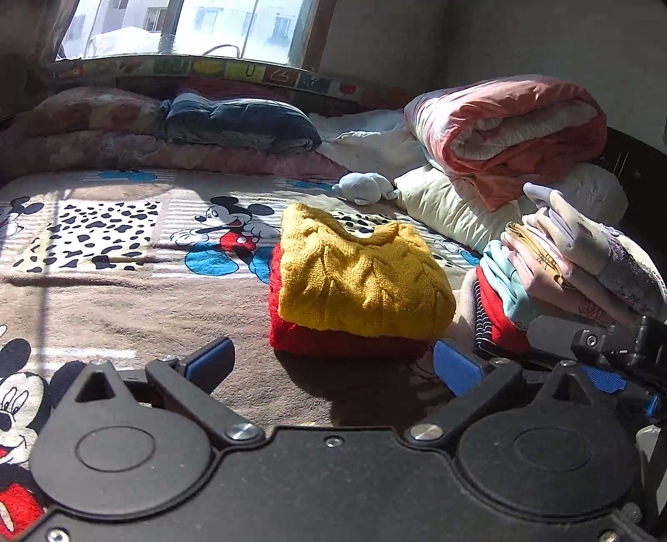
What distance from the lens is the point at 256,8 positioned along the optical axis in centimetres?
106.6

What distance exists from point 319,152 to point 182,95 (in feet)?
1.876

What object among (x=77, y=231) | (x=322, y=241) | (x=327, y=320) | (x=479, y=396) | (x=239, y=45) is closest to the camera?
(x=479, y=396)

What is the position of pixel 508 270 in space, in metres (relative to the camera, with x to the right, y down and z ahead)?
(0.215, 0.002, 0.344)

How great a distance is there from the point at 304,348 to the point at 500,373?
0.263 metres

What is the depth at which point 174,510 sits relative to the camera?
0.112 feet

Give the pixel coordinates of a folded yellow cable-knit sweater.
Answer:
[359, 275]

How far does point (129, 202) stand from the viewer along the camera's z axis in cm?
59.2

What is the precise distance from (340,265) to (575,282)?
24.7 cm

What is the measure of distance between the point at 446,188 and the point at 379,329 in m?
0.645

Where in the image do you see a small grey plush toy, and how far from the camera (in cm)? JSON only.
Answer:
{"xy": [363, 188], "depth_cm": 87.6}

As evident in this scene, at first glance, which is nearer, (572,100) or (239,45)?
(572,100)

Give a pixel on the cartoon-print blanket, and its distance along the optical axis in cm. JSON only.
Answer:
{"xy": [125, 271], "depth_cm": 38.7}

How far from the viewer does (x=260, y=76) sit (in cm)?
119.7

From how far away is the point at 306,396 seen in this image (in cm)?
29.5

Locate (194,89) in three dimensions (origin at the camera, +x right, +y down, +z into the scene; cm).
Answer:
(-60.4, -76.7, 107.1)

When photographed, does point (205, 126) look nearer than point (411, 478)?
No

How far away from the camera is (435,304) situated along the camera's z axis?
1.025ft

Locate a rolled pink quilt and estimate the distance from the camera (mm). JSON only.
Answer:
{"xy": [505, 129], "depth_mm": 660}

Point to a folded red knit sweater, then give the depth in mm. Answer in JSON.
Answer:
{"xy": [342, 340], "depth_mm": 333}

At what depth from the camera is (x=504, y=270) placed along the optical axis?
0.355 m

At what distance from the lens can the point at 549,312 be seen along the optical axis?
0.928 ft
